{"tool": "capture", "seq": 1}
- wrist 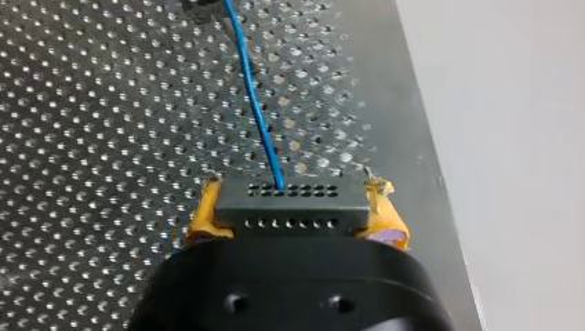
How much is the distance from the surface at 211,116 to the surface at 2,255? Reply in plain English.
Just about 234 mm.
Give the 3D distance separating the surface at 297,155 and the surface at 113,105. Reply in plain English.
My estimate is 178 mm.
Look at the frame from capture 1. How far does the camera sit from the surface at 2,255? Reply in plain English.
385 mm.
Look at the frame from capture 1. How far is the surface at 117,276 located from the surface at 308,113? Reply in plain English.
My estimate is 224 mm.
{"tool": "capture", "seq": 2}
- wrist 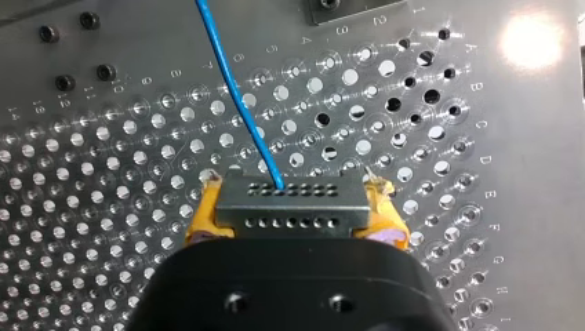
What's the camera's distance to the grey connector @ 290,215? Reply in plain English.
It's 111 mm away.
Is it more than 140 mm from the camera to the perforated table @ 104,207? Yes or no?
yes
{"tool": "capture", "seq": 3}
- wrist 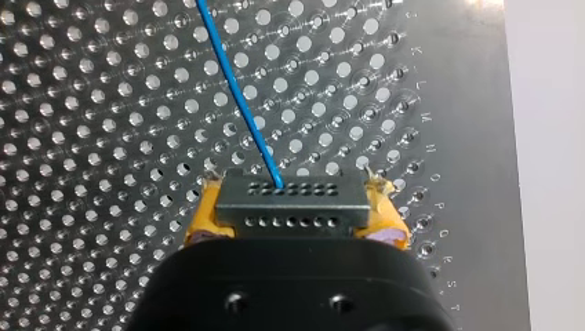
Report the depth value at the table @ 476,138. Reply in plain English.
Roughly 261 mm from the viewpoint.
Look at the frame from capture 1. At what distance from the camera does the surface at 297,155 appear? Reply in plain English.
About 363 mm.
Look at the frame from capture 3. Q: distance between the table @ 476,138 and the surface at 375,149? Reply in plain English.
roughly 62 mm
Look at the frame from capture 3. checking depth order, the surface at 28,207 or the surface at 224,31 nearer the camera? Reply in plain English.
It looks like the surface at 224,31 is nearer.
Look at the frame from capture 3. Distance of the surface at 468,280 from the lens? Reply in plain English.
293 mm.
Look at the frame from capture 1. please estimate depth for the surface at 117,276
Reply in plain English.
It's about 374 mm away.
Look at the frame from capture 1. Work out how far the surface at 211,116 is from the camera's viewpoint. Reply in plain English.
Roughly 378 mm from the viewpoint.
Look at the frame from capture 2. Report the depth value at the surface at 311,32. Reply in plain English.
That's 232 mm.
